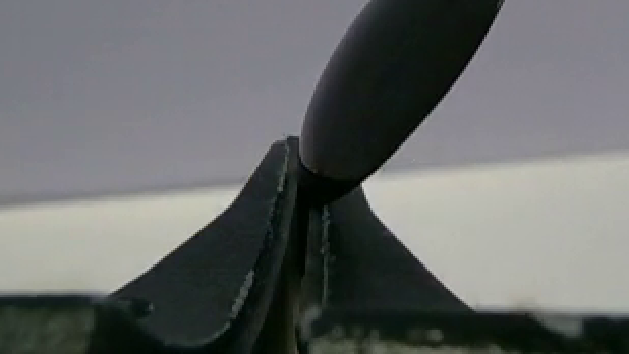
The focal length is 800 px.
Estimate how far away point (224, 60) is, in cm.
55.2
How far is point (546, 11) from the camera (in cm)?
61.4
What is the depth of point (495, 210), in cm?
67.0
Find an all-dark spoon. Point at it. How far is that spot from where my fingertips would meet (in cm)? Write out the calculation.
Where the fingertips would meet: pixel (311, 161), depth ~ 14.9 cm
All-dark spoon: pixel (412, 41), depth ~ 10.6 cm
Ahead = object depth - fingertip depth = 10.6 - 14.9 = -4.3 cm
Right of the fingertips ~ 1.5 cm
Down from the fingertips ~ -2.1 cm
Straight-line distance = sqrt(ahead**2 + right**2 + down**2) = sqrt((-4.3)**2 + 1.5**2 + (-2.1)**2) = 5.0 cm
